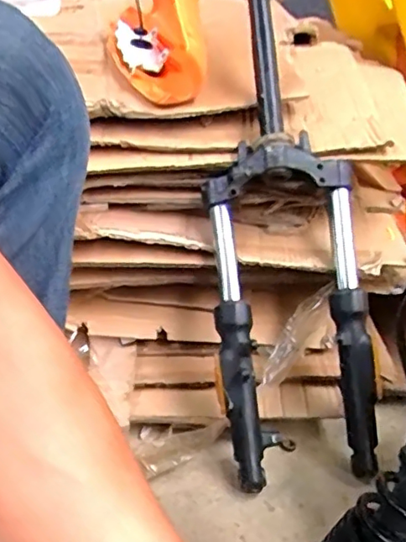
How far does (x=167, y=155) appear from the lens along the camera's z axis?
696 millimetres

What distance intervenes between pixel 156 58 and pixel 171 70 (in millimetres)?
32

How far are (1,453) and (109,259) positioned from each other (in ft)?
1.56

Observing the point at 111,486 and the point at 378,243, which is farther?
the point at 378,243

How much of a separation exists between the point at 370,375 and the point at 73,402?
452mm

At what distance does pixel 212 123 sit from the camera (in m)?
0.70

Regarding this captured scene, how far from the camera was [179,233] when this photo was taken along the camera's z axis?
2.317ft

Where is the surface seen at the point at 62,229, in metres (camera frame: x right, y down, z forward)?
(-0.099, -0.027, 0.397)

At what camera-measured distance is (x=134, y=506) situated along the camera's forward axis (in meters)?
0.26

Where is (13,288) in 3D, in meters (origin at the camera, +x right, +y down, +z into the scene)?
(-0.089, 0.009, 0.258)

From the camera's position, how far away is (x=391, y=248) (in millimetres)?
721

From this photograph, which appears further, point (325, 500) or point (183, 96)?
point (183, 96)

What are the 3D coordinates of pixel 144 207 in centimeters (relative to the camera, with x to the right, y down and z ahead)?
(-7.4, -7.7, 71.9)

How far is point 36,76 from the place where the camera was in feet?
1.13

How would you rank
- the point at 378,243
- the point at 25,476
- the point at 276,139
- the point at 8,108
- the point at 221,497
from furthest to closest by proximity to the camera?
1. the point at 378,243
2. the point at 276,139
3. the point at 221,497
4. the point at 8,108
5. the point at 25,476

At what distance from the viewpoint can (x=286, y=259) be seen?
67.5 cm

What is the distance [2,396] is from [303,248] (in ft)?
1.66

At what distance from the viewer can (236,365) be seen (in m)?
0.63

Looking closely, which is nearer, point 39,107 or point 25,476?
point 25,476

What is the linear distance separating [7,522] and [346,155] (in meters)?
0.56

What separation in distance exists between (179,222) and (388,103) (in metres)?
0.31

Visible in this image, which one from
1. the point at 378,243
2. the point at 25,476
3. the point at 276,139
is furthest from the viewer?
the point at 378,243

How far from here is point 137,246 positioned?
0.69 m
